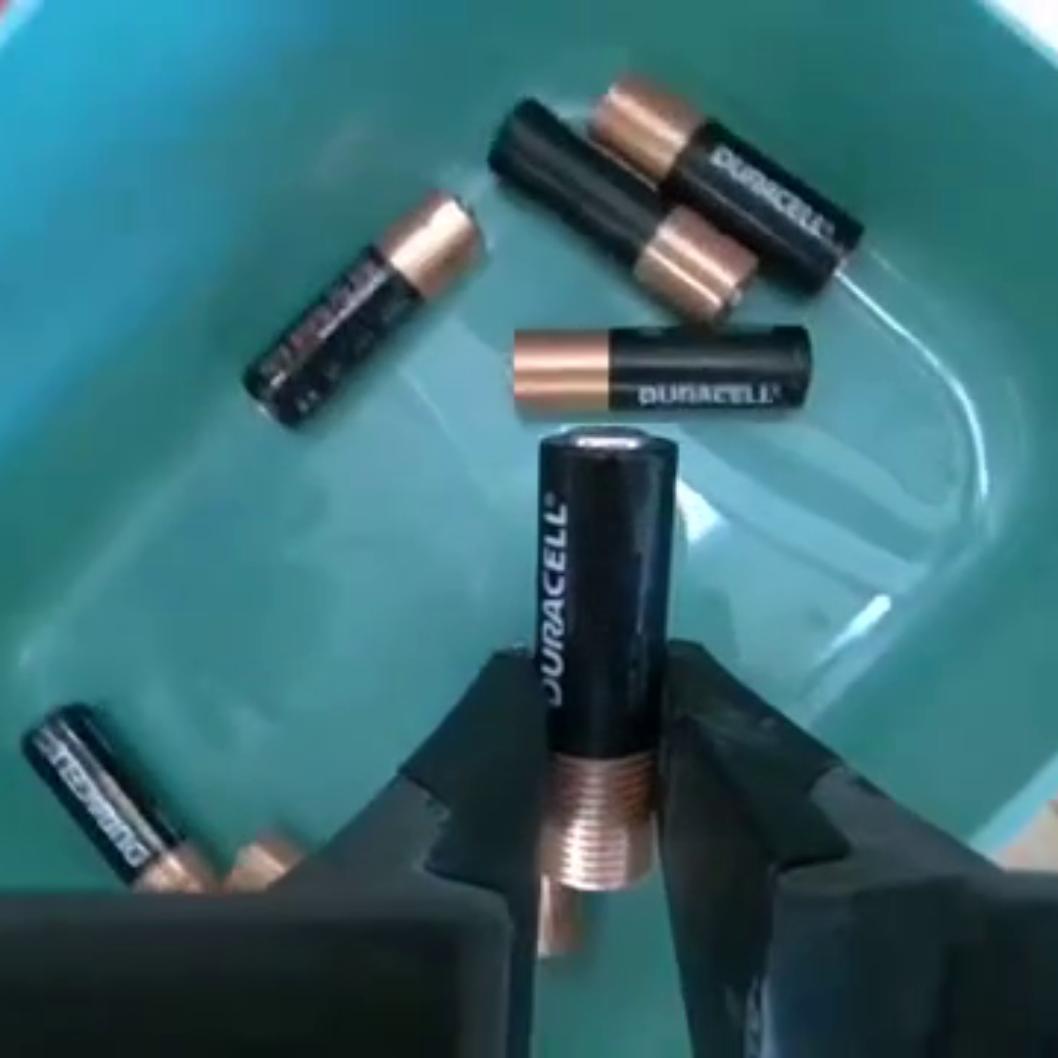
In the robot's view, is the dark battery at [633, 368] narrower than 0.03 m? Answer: Yes.
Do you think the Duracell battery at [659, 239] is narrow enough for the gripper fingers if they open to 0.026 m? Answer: Yes.
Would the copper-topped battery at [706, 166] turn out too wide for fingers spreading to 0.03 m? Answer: No.
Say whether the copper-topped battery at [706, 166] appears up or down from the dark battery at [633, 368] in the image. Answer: Up.
